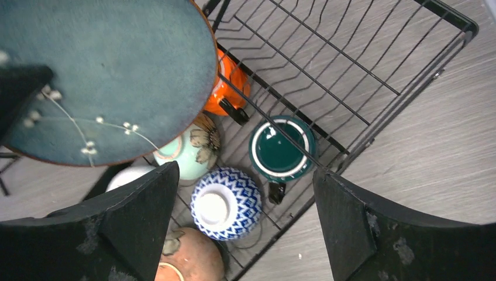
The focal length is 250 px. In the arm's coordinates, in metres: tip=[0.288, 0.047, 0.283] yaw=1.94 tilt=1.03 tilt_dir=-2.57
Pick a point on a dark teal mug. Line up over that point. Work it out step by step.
Dark teal mug: pixel (281, 147)
Where the gripper would land: (290, 169)
Error right in the picture ≈ -0.011 m
Error up in the picture ≈ 0.026 m
Picture right, in the arm's axes = (cos(yaw), sin(yaw)) = (cos(1.94), sin(1.94)) = (-0.361, 0.933)
Picture up, in the arm's axes = (-sin(yaw), cos(yaw)) = (-0.933, -0.361)
Move = error right · picture right + error up · picture up = -0.011 · (-0.361, 0.933) + 0.026 · (-0.933, -0.361) = (-0.020, -0.020) m
Goal = tip + move = (0.288, 0.047) + (-0.020, -0.020) = (0.268, 0.027) m
Length of the move = √((-0.020)² + (-0.020)²) = 0.028 m
Lined up before the move (within 0.02 m)? 0.028 ≥ 0.02, so no
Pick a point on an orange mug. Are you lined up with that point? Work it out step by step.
Orange mug: pixel (225, 88)
Where the gripper would land: (290, 169)
Error right in the picture ≈ -0.085 m
Error up in the picture ≈ 0.108 m
Picture right, in the arm's axes = (cos(yaw), sin(yaw)) = (cos(1.94), sin(1.94)) = (-0.361, 0.933)
Picture up, in the arm's axes = (-sin(yaw), cos(yaw)) = (-0.933, -0.361)
Move = error right · picture right + error up · picture up = -0.085 · (-0.361, 0.933) + 0.108 · (-0.933, -0.361) = (-0.070, -0.118) m
Goal = tip + move = (0.288, 0.047) + (-0.070, -0.118) = (0.218, -0.071) m
Length of the move = √((-0.070)² + (-0.118)²) = 0.137 m
Lined up (within 0.02 m)? 0.137 ≥ 0.02, so no
